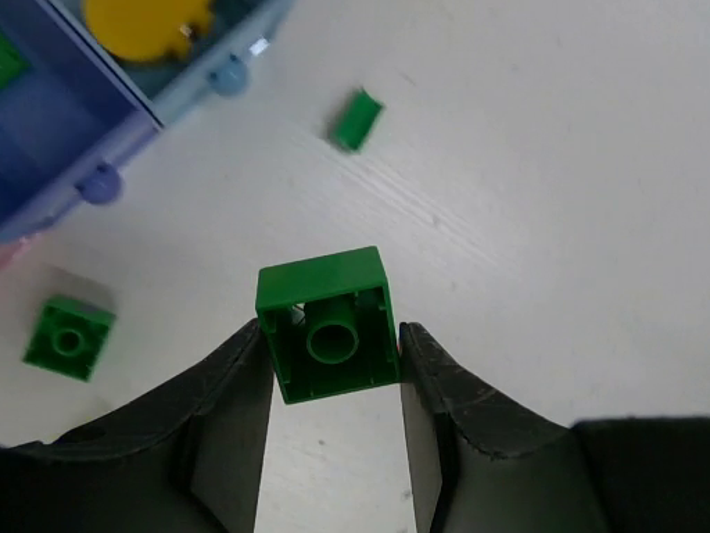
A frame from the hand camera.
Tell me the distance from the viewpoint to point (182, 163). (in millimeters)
279

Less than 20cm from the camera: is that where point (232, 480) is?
yes

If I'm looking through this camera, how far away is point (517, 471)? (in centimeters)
4.5

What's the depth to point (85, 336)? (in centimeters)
26.1

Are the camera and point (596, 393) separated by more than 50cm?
no

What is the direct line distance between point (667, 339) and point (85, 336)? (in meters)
0.373

